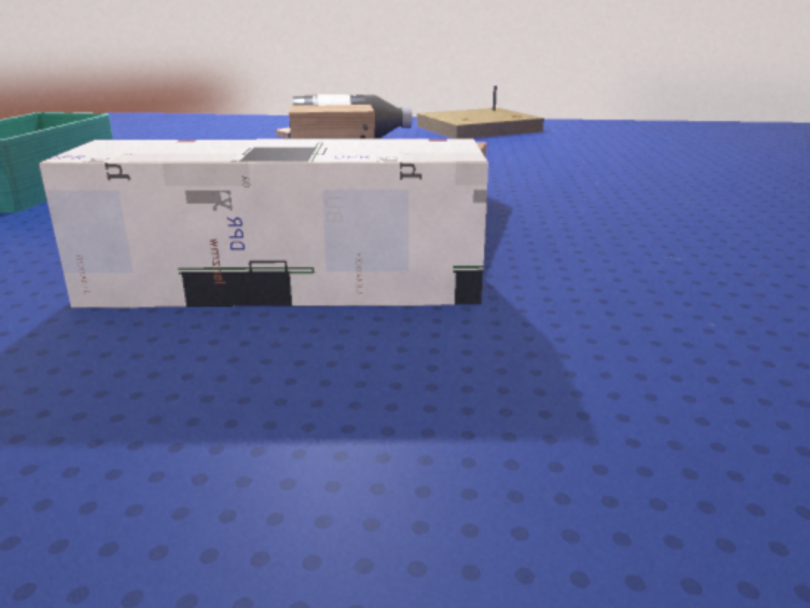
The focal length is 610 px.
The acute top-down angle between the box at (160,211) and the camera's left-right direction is 1°.
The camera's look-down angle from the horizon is 26°.
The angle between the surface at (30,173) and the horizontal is 90°.
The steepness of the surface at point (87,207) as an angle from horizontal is 90°.
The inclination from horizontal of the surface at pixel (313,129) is 90°.
